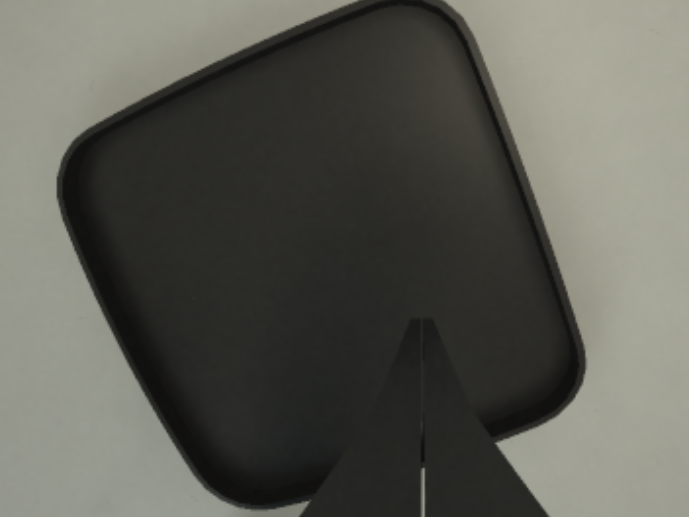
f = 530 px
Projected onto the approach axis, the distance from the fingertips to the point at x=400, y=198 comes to 14.1 centimeters.
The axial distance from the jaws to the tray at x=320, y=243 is 13.6 centimeters.
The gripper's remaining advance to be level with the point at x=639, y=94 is 15.7 centimeters.
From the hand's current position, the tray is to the left.
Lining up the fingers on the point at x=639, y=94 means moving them 13.6 centimeters to the right and 7.2 centimeters up.
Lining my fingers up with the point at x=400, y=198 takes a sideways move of 1.2 centimeters to the left.
